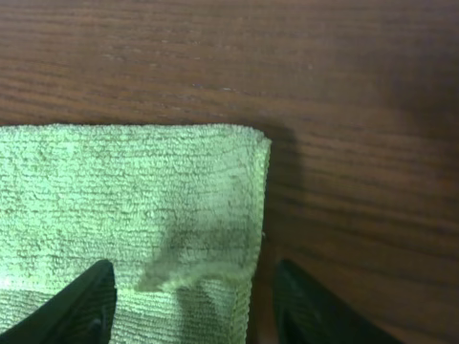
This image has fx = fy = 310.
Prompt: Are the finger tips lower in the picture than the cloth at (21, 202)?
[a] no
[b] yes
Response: b

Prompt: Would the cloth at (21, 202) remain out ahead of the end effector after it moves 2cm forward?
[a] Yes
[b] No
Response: a

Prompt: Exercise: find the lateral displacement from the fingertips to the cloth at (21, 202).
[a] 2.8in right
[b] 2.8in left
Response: b

